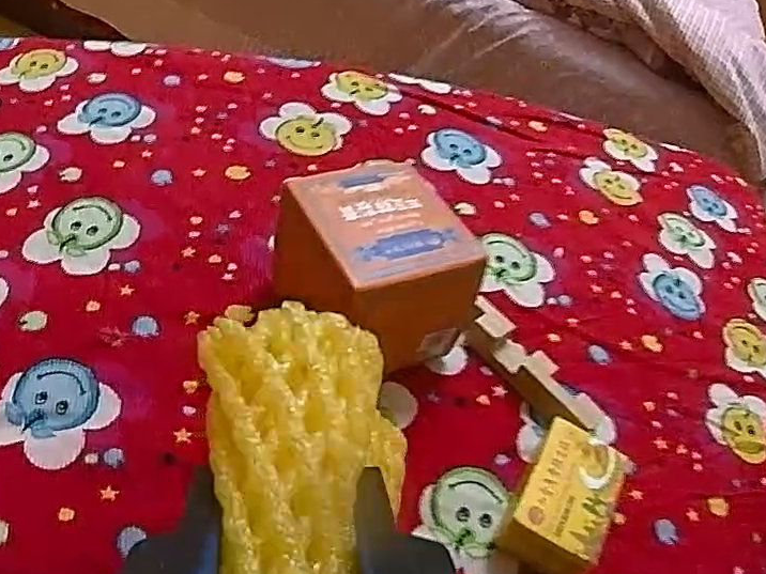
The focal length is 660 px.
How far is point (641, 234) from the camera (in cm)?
28.3
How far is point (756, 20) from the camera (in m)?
1.037
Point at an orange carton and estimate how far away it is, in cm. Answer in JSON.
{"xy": [372, 249], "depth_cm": 17.3}
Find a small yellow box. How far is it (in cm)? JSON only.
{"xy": [563, 509], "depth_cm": 16.0}
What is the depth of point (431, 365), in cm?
20.9
